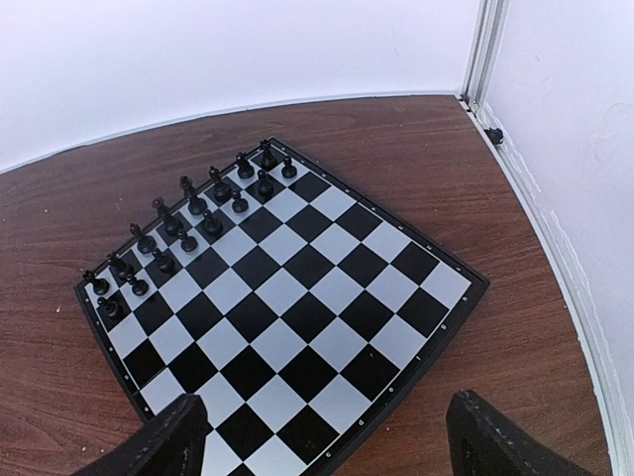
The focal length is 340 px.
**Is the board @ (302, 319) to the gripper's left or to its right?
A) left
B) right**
A

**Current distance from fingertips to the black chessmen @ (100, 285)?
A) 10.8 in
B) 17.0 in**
A

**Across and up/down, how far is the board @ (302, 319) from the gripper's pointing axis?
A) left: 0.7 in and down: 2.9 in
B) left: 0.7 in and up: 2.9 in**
A

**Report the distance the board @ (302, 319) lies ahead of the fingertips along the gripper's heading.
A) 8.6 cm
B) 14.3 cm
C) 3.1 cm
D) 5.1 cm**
B

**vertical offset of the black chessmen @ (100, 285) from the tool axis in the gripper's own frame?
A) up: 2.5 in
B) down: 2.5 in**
B

